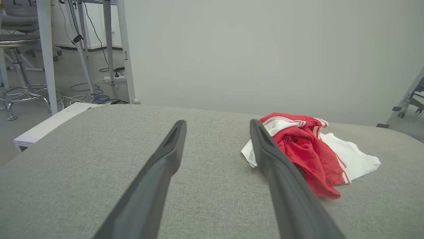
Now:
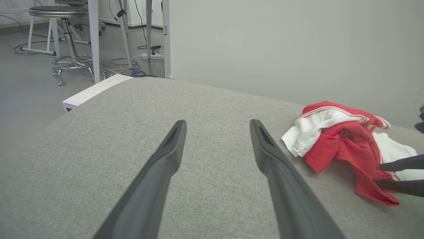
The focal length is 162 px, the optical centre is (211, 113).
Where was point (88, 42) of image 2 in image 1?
[42, 69]
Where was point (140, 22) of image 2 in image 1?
[99, 44]
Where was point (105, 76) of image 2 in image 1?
[63, 105]
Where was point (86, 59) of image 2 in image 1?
[41, 89]
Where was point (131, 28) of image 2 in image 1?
[91, 51]
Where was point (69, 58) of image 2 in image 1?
[20, 89]
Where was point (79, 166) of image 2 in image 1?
[37, 213]
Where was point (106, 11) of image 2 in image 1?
[62, 35]
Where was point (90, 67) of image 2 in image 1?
[45, 97]
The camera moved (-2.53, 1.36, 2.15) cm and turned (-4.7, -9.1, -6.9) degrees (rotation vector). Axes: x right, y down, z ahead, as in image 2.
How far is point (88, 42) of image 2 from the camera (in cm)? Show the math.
Match in image 1: (42, 69)
Lens distortion: too large to triangulate
Estimated depth ≈ 177.3 cm
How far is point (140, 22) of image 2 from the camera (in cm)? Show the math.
Match in image 1: (99, 44)
Lens distortion: small
Without the rotation = (99, 44) rotated by (4.7, 9.1, 6.9) degrees = (139, 24)
Parallax in y = 24 - 22 = 2 px, too small to triangulate
Estimated depth ≈ 279.8 cm
